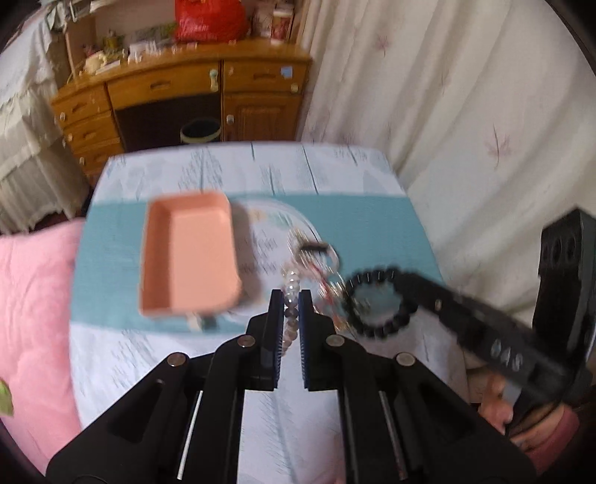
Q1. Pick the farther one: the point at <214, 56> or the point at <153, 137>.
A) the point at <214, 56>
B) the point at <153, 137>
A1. B) the point at <153, 137>

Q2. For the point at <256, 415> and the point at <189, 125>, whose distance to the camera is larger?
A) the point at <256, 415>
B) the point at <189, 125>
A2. B) the point at <189, 125>

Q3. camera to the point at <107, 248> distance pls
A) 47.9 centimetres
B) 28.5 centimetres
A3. B) 28.5 centimetres

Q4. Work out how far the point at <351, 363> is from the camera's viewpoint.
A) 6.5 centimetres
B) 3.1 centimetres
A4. A) 6.5 centimetres

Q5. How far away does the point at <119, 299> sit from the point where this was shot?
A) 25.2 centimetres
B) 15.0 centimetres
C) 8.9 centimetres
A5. A) 25.2 centimetres

